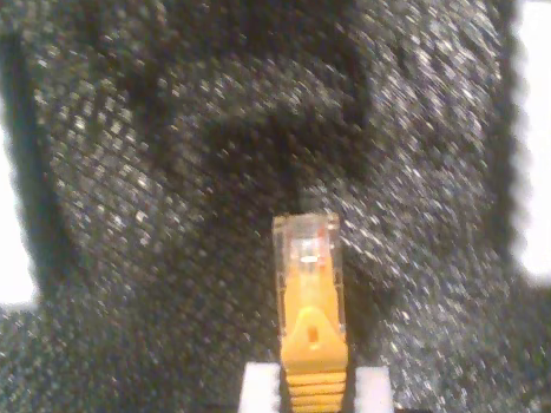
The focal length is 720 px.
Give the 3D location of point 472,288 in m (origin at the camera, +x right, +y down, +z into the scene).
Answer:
(0.110, 0.046, 0.396)

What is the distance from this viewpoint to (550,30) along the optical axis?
1.334 feet

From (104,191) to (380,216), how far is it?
15.4 cm

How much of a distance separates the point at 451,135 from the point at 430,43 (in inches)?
2.11

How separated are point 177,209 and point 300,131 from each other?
0.08m

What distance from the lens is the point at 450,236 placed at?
40.0 centimetres

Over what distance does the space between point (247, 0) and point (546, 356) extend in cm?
26.1

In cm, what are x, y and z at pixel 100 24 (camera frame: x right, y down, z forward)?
(-9.7, -10.2, 41.7)

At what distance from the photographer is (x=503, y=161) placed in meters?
0.40

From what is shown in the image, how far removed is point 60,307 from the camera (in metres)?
0.40

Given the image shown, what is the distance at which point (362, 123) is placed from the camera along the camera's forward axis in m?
0.41

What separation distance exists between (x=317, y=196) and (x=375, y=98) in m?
0.07

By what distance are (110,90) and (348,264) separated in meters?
0.17

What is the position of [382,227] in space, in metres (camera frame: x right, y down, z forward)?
(0.060, 0.012, 0.401)

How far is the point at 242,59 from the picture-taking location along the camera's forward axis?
1.352 feet

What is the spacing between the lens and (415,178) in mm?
403

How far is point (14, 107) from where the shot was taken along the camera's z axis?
0.41 meters

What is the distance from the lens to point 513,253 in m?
0.40
